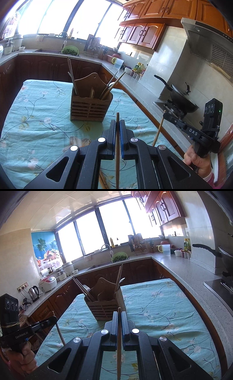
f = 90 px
**Question:** How far away does the rice cooker at pixel (47,283) sit from the point where this was shot?
A. 1884 millimeters
B. 278 millimeters
C. 526 millimeters
D. 996 millimeters
**Answer:** D

**Question:** How far away does point (56,276) sit from the point where this was shot?
A. 812 millimeters
B. 5045 millimeters
C. 2744 millimeters
D. 1493 millimeters
**Answer:** D

**Question:** How far away does point (59,247) sit from the point where this was shot?
A. 1931 millimeters
B. 941 millimeters
**Answer:** A

